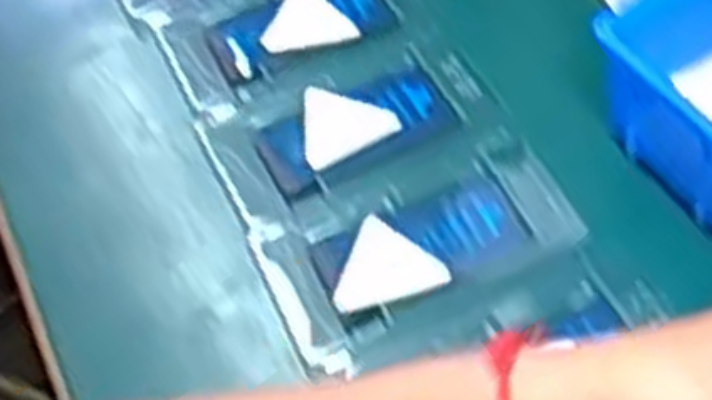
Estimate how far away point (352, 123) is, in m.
0.605
